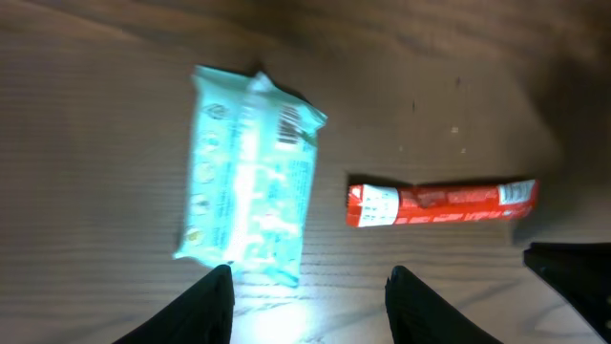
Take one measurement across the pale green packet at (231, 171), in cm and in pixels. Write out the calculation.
Real size ≈ 7.6 cm
Edge pixels: (188, 164), (311, 185)
Size in the image = √((311 - 188)² + (185 - 164)²) = 125 px
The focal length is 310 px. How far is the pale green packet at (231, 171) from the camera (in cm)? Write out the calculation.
Depth = focal length · real size / size in the image = 310 · 7.6 / 125 = 18.8 cm
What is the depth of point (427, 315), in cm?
6.6
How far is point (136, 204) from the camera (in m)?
0.201
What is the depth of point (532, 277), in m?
0.266
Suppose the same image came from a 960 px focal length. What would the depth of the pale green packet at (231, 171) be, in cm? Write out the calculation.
Depth = focal length · real size / size in the image = 960 · 7.6 / 125 = 58.4 cm
